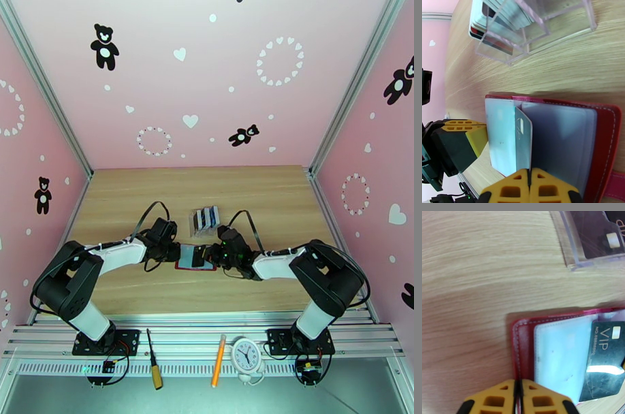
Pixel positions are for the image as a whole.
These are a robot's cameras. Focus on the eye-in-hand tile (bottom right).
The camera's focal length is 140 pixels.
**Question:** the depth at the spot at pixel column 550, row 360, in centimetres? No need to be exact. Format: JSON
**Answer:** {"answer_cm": 9}

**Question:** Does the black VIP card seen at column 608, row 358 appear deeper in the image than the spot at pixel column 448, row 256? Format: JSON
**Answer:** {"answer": true}

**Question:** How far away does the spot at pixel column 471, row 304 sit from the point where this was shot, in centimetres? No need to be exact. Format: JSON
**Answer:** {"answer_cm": 8}

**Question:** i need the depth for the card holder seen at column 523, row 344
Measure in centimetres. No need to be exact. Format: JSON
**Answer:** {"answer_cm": 9}

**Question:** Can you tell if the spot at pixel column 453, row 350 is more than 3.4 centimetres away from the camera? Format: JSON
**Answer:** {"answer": true}

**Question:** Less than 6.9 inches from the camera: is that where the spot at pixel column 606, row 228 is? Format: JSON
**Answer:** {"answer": true}

